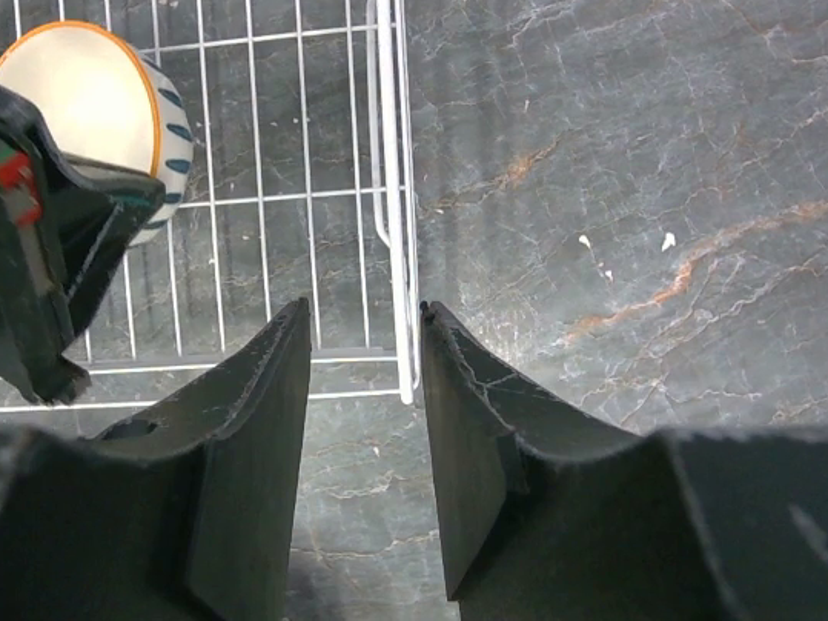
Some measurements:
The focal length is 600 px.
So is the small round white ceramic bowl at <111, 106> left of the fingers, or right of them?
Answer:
left
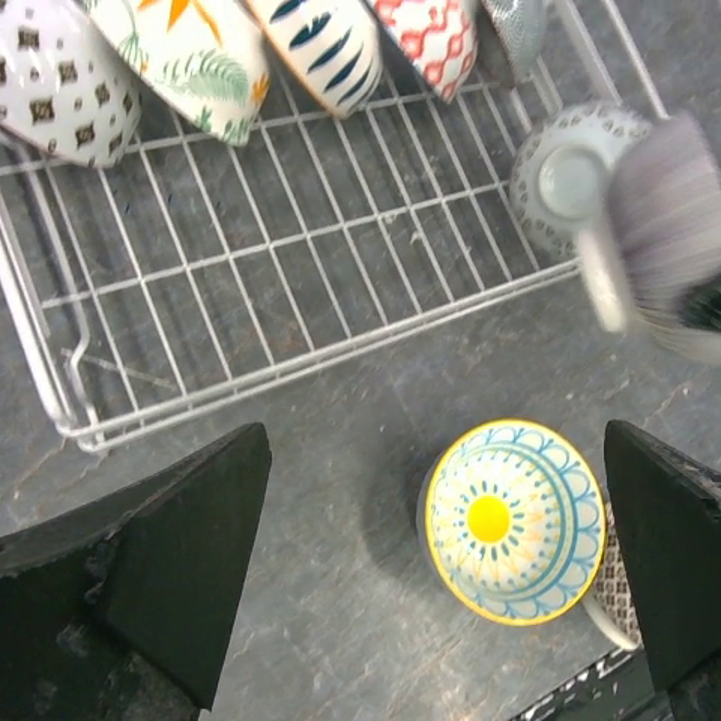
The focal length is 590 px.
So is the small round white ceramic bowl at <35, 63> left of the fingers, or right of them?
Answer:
left
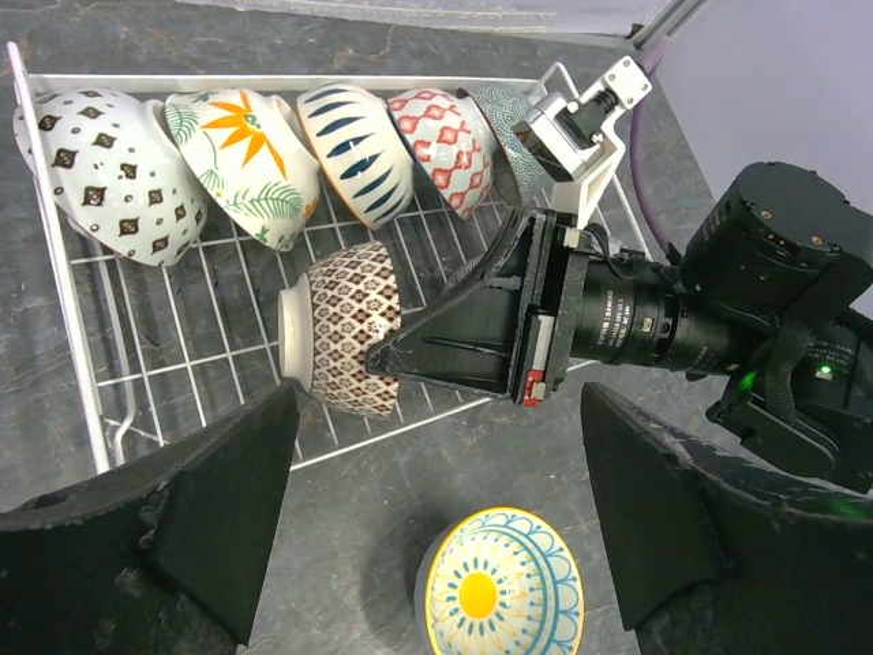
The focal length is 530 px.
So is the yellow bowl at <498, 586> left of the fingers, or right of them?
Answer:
right
